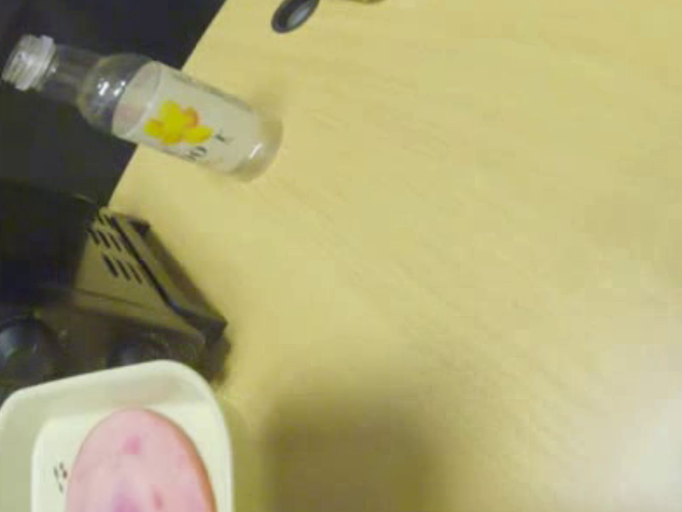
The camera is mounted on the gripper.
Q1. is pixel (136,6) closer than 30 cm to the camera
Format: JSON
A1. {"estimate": false}

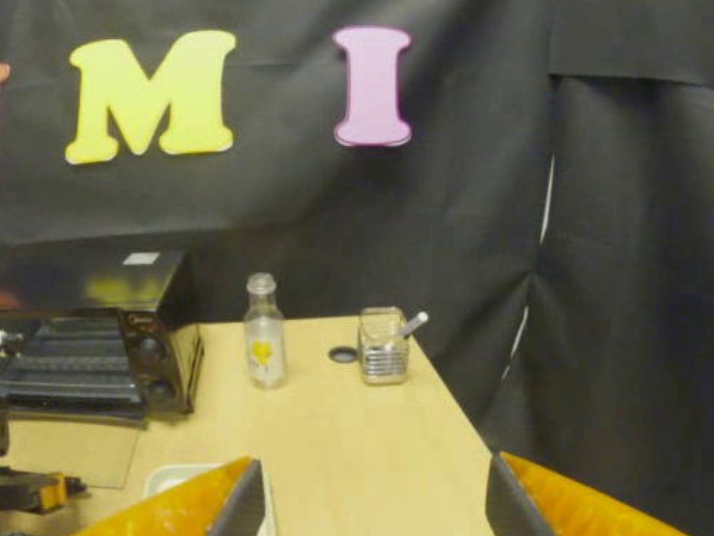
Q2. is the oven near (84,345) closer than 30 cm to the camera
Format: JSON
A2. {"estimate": false}

